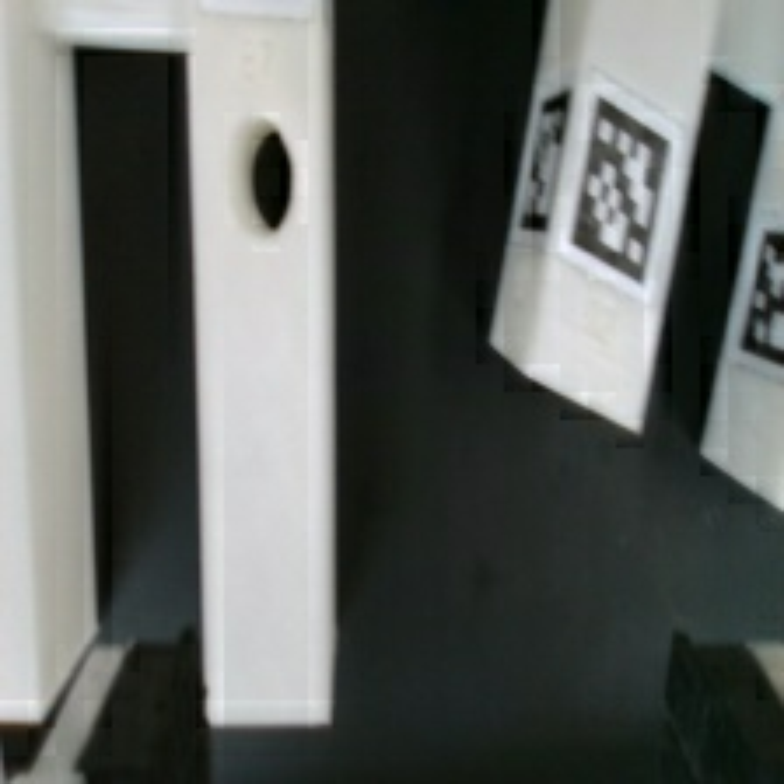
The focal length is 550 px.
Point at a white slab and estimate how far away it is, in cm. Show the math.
Location: (582, 327)
Edge pixels: (521, 187), (679, 216)
Size in pixels = √((679 - 521)² + (216 - 187)²) = 161 px
Real size ≈ 3.9 cm
Depth = focal length · real size / size in pixels = 550 · 3.9 / 161 = 13.3 cm
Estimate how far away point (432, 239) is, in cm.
16.1
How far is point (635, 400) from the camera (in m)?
0.137
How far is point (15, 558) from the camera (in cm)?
12.9
